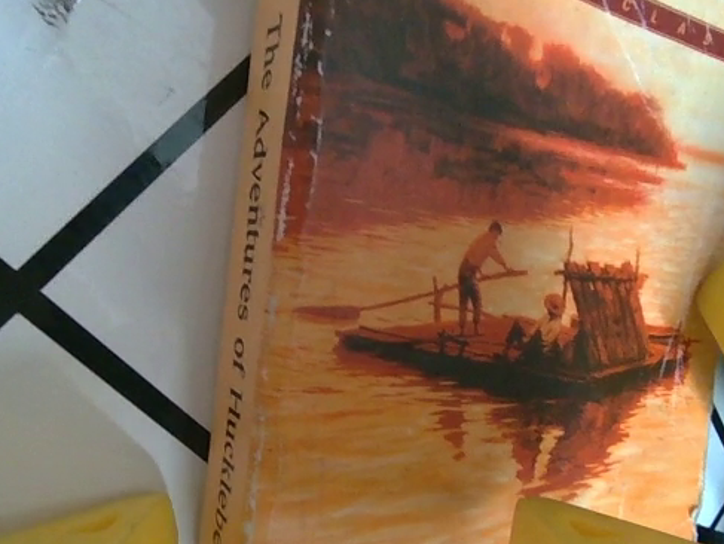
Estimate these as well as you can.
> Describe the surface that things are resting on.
It is a glossy white surface crossed by black diagonal lines.
> Give me the range from the camera to pixel column 191, row 384. Use m. Format: JSON
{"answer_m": 0.090}
> Which is the more distant of pixel column 103, row 449 and pixel column 678, row 109? Format: JSON
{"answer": "pixel column 678, row 109"}
> At what distance from the camera does the orange book at column 458, row 321 appear? Use m. Format: JSON
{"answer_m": 0.091}
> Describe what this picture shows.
A worn paperback of The Adventures of Huckleberry Finn, its cover showing two people on a raft in orange light, lies on a white surface with black lines, with yellow gripper fingers at the edges of the view.
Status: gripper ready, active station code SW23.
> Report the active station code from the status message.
SW23
> If you stretched a string from the orange book at column 458, row 321 straight to pixel column 191, row 384, how long would it be? Use m. Format: JSON
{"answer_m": 0.043}
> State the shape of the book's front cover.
Rectangular
